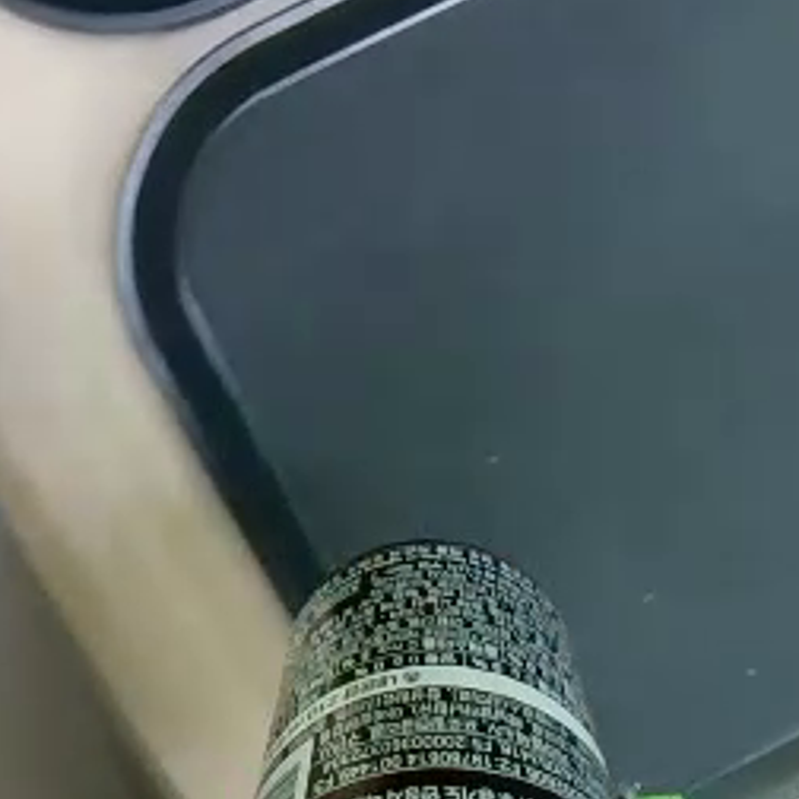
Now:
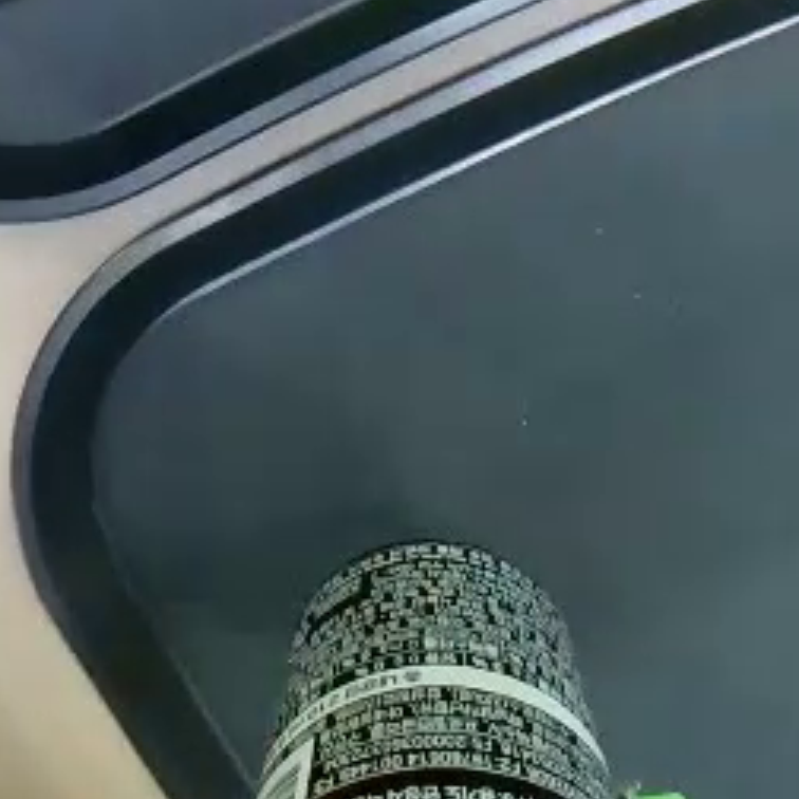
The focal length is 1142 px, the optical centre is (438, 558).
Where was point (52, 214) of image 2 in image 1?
[150, 30]
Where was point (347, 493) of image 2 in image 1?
[385, 253]
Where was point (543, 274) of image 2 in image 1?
[537, 76]
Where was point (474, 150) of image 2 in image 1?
out of view
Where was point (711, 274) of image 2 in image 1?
[669, 78]
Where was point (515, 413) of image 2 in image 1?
[518, 187]
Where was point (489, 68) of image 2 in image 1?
out of view
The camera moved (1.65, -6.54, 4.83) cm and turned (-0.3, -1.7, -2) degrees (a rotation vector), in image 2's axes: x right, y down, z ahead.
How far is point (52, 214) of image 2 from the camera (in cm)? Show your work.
In image 1: (150, 30)
Lens distortion: too large to triangulate
Depth ~ 20.5 cm
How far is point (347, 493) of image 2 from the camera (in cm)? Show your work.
In image 1: (385, 253)
Lens distortion: small
With the camera's turn undone = (385, 253) rotated by (0.3, 1.7, 2) degrees = (430, 246)
Disparity in y = 246 - 493 = -247 px
Pixels from centre = 246 - 558 = -312 px
Depth = (focal length * move down - pixels from centre * move ahead) / disparity = (1142 * (-6.54) - (-312) * 4.83) / (-247) = (-7468.68 - (-1506.96)) / (-247) = -5961.72 / (-247) = 24.1 cm
